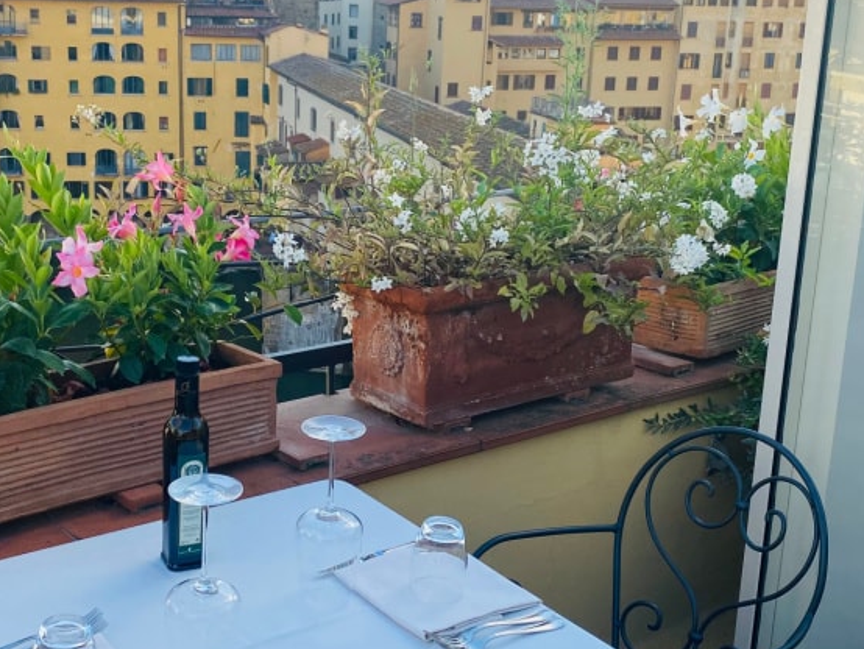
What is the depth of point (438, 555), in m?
1.545
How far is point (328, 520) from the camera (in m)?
1.585
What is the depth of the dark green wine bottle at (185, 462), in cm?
152.8
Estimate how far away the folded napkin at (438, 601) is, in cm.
149.1
